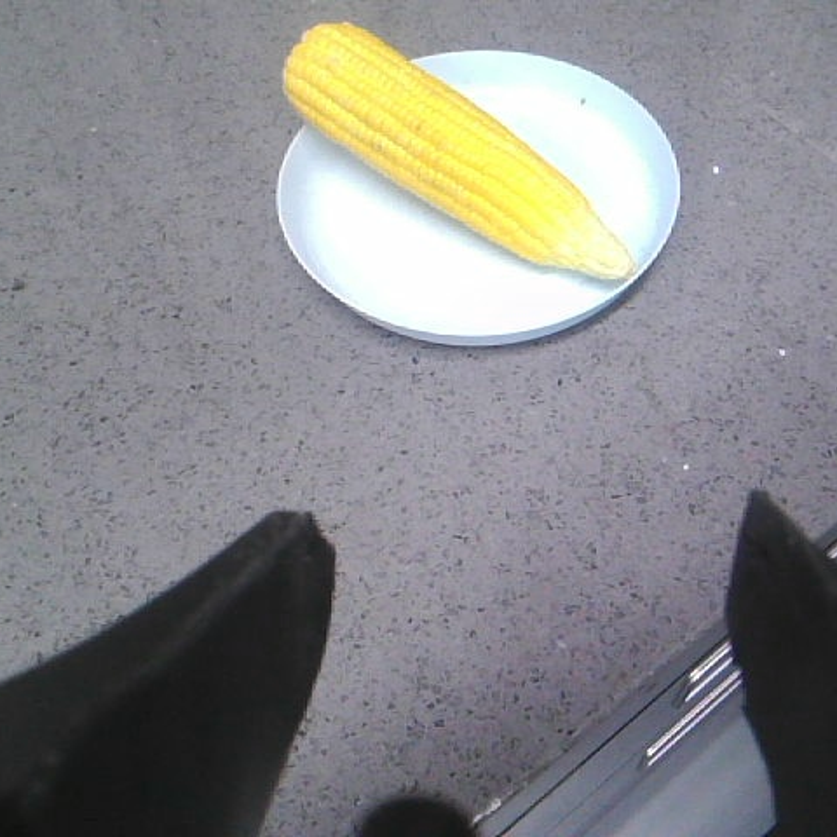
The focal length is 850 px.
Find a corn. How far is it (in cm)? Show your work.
Location: (349, 82)
Opposite edges: (294, 47), (630, 274)
Span in the image = sqrt((630 - 294)^2 + (274 - 47)^2) = 405 px
Actual span: about 17.9 cm
Distance from the camera = focal length * actual span / span in the image = 850 * 17.9 / 405 = 37.6 cm
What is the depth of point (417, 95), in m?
0.369
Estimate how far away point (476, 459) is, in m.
0.334
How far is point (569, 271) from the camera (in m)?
0.381
